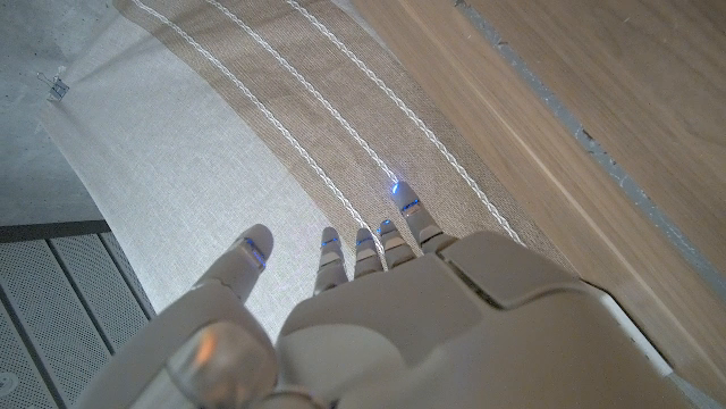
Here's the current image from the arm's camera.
From the camera, how far is the point at (162,235)? Roughly is fine. -> roughly 65 cm
What is the depth value of the curtain near (227,148)? Roughly is fine. -> roughly 61 cm
Tell me the distance from the camera to the point at (601,24). Roughly is fine. -> roughly 16 cm
Compared with the point at (462,144), is the point at (591,67) closer to the camera? Return a boolean. -> true
what's the gap in depth from the point at (354,183) to the point at (75,258)
Roughly is fine. -> roughly 62 cm
Distance of the point at (314,235) from the lens? Roughly is fine. -> roughly 55 cm
Between the point at (75,258) and the curtain near (227,148), what's the distance? Roughly is fine. -> roughly 117 cm
